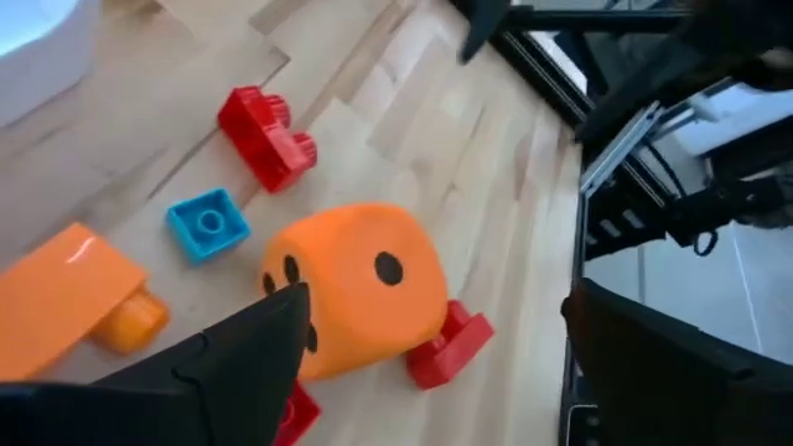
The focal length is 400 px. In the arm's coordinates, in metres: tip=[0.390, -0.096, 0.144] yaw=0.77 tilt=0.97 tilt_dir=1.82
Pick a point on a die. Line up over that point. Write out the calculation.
Die: pixel (359, 297)
Where the gripper would land: (254, 360)
Error right in the image ≈ 0.020 m
Error up in the image ≈ 0.021 m
Image right, in the arm's axes = (cos(yaw), sin(yaw)) = (cos(0.77), sin(0.77)) = (0.718, 0.696)
Image up, in the arm's axes = (-sin(yaw), cos(yaw)) = (-0.696, 0.718)
Move = error right × image right + error up × image up = 0.020 × (0.718, 0.696) + 0.021 × (-0.696, 0.718) = (0.000, 0.029) m
Target = tip + move = (0.390, -0.096) + (0.000, 0.029) = (0.390, -0.067) m
Distance to move = √(0.000² + 0.029²) = 0.029 m
Already lined up (within 0.02 m)? 0.029 ≥ 0.02, so no
